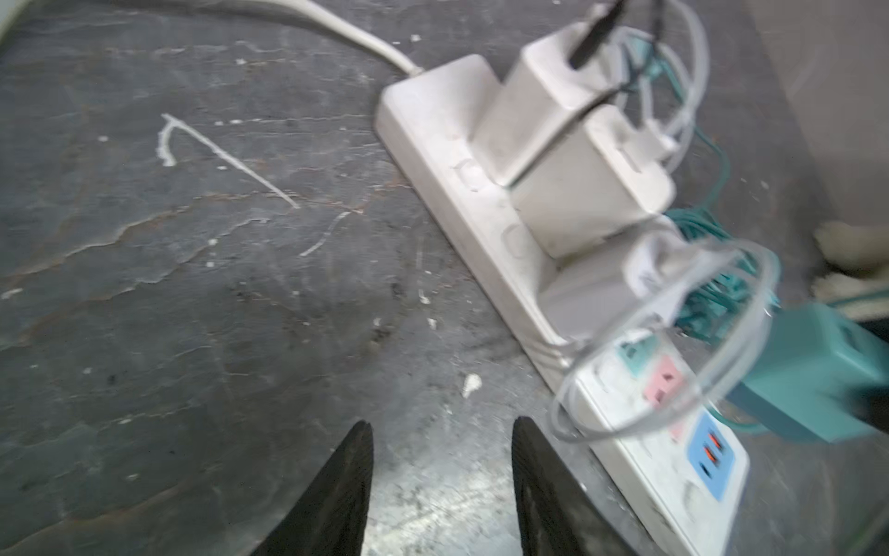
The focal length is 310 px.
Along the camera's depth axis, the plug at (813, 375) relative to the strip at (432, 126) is closer.
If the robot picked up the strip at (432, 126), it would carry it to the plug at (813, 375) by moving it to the right in the frame.
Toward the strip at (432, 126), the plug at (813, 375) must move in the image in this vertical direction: up.
